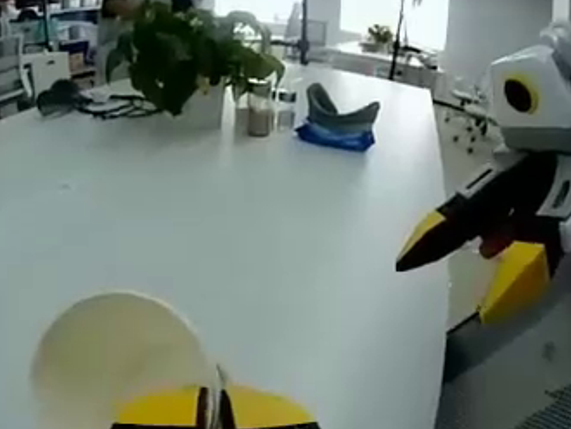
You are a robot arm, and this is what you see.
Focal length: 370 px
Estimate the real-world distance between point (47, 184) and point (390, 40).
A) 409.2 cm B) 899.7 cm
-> A
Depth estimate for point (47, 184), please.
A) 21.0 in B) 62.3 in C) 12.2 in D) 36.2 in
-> A
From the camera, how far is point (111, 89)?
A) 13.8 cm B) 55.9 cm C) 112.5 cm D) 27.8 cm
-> C
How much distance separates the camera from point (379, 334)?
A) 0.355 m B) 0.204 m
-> A
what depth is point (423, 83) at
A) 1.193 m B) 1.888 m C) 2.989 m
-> C
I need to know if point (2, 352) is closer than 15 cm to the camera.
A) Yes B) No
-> B
